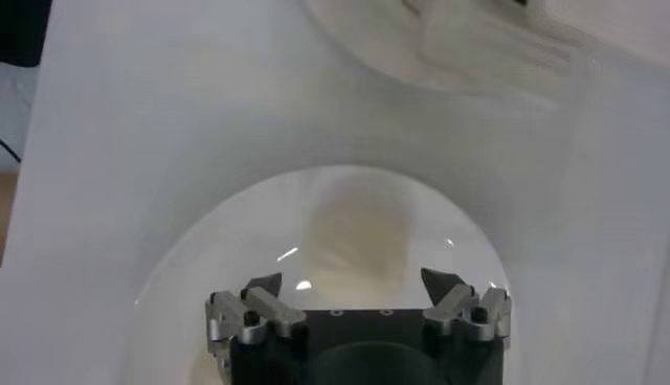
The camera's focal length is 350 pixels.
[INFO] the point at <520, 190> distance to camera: 0.324 m.
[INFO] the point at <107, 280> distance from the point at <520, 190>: 0.352 m.
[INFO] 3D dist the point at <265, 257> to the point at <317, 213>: 0.051 m.
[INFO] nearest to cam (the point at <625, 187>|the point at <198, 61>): The point at <198, 61>.
